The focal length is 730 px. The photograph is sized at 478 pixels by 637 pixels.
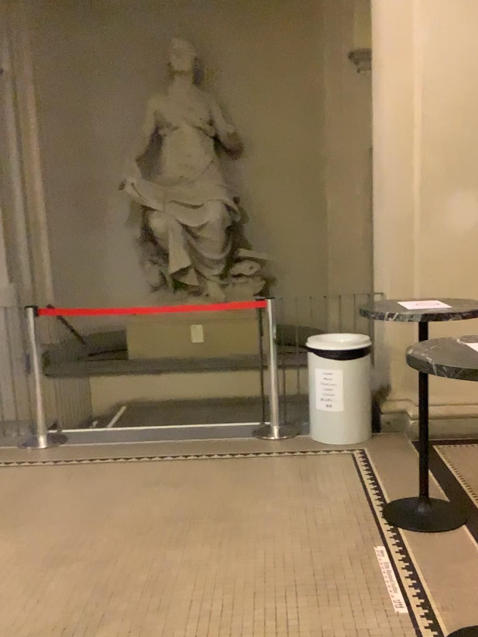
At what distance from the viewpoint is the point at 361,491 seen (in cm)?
412

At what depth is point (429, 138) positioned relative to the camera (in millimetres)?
4853

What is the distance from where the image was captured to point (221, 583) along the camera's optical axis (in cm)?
315

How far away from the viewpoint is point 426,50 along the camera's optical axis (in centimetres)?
478

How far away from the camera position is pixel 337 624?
2771 mm

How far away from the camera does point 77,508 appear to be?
4095 mm

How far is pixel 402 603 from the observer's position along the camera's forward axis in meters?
2.87

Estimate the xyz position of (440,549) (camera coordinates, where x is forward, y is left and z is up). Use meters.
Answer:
(3.34, -0.94, -1.08)

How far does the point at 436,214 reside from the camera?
16.2 feet

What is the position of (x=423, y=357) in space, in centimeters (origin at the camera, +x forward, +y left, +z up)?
(223, -57, -12)

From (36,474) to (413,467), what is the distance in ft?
7.79

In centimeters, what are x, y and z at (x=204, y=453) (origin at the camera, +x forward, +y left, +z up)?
(495, 24, -92)

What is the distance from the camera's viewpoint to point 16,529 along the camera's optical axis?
3853mm

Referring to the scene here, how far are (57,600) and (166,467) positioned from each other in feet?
5.54
